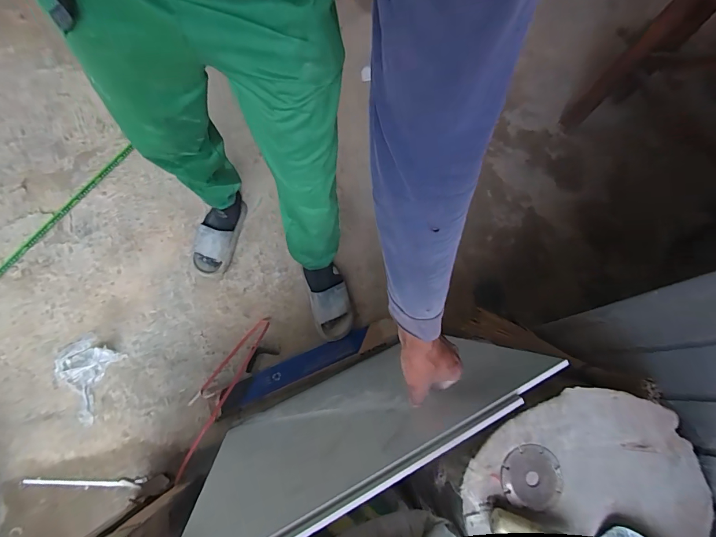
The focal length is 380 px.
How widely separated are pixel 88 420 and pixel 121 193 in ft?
2.28

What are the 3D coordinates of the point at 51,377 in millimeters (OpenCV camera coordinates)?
(-848, 301, 1046)

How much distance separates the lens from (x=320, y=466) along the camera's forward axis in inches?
28.36

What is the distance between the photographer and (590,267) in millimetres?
1372

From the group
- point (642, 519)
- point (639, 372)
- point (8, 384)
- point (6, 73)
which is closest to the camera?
point (642, 519)

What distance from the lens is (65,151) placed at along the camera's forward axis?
1.30m

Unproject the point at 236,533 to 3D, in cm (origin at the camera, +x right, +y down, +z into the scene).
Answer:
(-21.4, 46.5, 66.5)

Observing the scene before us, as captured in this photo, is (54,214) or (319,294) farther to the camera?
(54,214)

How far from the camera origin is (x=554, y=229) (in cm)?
139.4

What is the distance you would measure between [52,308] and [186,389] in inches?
18.99

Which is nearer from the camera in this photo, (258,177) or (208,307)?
(208,307)

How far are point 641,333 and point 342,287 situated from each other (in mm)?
709

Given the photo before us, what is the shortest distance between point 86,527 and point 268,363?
58.2 centimetres

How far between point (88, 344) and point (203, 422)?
0.41 m

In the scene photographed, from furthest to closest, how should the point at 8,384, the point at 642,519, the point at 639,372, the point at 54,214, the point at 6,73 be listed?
the point at 6,73
the point at 54,214
the point at 8,384
the point at 639,372
the point at 642,519

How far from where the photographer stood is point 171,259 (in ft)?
3.86

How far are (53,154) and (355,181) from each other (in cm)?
104.4

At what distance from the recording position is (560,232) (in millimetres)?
1387

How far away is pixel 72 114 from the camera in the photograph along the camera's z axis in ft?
4.35

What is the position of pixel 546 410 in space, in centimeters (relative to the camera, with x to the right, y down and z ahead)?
(27.2, 20.5, 54.5)

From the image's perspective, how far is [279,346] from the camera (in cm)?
109.8

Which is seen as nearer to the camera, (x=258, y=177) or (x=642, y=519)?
(x=642, y=519)

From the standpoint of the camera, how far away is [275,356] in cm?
108.5
